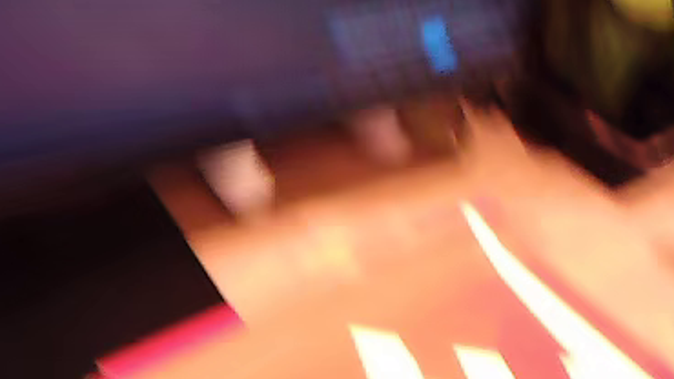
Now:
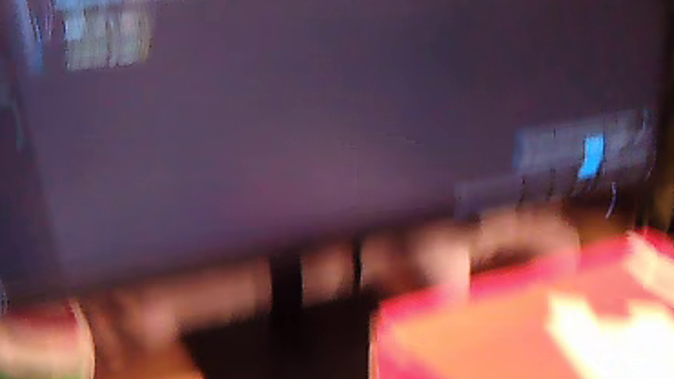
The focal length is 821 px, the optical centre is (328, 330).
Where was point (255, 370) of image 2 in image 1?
out of view
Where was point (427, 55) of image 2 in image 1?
out of view
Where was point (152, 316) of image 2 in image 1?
out of view
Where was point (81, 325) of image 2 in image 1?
out of view
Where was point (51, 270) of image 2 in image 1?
out of view
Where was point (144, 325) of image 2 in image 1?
out of view
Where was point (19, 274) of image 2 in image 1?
out of view
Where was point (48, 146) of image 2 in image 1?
out of view
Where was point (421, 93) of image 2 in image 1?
out of view
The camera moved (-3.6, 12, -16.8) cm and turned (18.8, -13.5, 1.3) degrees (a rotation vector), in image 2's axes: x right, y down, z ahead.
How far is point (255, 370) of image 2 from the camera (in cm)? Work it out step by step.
Match in image 1: out of view, so can't triangulate
Depth ≈ 62.4 cm
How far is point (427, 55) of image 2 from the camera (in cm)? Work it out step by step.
Match in image 1: out of view, so can't triangulate
Depth ≈ 52.6 cm
